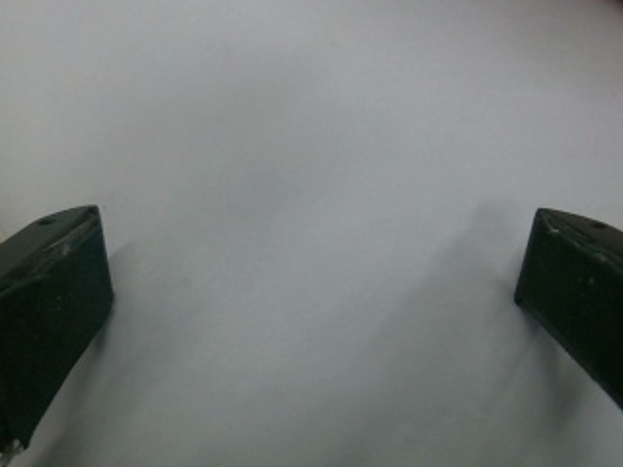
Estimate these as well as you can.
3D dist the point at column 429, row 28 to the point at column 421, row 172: 54 millimetres
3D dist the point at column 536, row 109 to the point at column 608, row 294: 74 millimetres
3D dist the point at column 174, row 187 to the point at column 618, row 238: 93 millimetres
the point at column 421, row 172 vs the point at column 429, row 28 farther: the point at column 429, row 28
